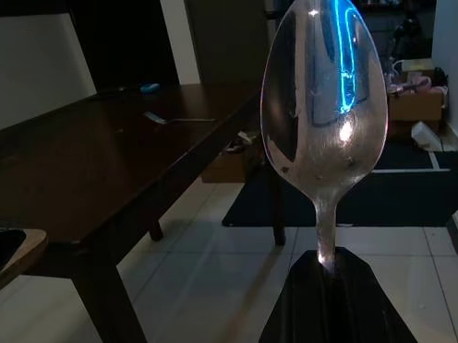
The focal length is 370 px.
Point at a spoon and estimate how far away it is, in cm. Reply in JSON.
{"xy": [324, 87], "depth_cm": 11.1}
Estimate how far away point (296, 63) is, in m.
0.113
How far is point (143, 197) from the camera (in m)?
0.618
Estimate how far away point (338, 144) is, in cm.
11.2
